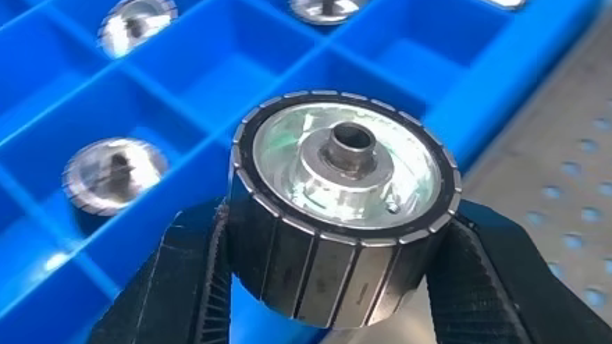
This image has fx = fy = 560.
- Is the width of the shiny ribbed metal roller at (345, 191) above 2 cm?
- yes
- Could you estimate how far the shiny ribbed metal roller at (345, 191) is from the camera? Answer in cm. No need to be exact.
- roughly 8 cm
